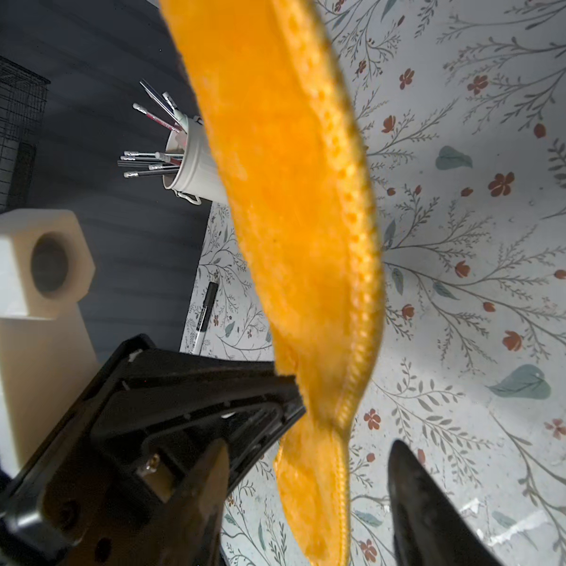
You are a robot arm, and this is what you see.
> For alignment with the pen cup at (197,179), how much vertical motion in the tool frame does the gripper need in centimeters?
up: 0.8 centimeters
> How much does the wrist need to advance for the fingertips to be even with the pen cup at (197,179) in centimeters?
36.6 centimeters
> How far sideways must you move the gripper to be aligned with the pen cup at (197,179) in centimeters?
left: 15.3 centimeters
